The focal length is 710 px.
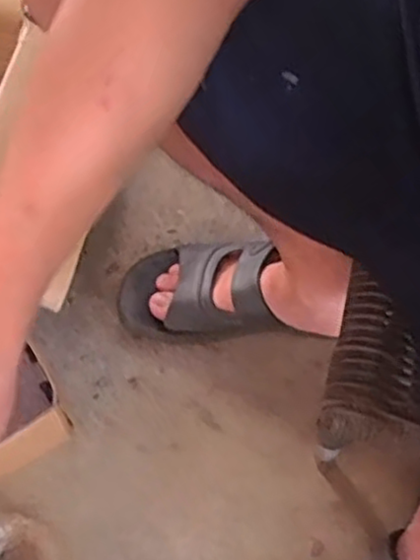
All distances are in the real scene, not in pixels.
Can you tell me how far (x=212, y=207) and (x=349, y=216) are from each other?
354 millimetres

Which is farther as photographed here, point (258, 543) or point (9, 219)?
point (258, 543)

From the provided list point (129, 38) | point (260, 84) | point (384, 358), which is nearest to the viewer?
point (129, 38)

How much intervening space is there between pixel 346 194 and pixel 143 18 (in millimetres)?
200

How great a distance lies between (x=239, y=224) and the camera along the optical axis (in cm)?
81.3

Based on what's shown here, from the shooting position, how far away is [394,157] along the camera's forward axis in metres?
0.487

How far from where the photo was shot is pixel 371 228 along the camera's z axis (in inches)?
19.41

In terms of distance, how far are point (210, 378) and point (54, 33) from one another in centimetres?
44.9

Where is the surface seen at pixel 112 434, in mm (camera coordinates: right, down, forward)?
(-99, 154, 726)

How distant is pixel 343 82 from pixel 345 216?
9.3cm

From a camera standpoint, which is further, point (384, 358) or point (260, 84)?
point (384, 358)

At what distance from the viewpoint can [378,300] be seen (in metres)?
0.570

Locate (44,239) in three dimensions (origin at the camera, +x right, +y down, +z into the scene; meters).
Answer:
(-0.091, -0.023, 0.388)

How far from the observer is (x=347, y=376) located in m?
0.544

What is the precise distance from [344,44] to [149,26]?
173 millimetres

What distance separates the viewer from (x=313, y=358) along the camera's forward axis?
75.5 cm

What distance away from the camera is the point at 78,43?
0.370m

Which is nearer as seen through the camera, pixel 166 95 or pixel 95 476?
pixel 166 95

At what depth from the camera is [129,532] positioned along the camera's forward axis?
676 mm

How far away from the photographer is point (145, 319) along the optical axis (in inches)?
29.48

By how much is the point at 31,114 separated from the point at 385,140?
0.795ft

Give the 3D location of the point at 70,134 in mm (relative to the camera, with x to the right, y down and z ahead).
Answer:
(-76, -80, 378)

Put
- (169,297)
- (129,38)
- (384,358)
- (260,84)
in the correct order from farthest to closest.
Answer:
(169,297), (384,358), (260,84), (129,38)
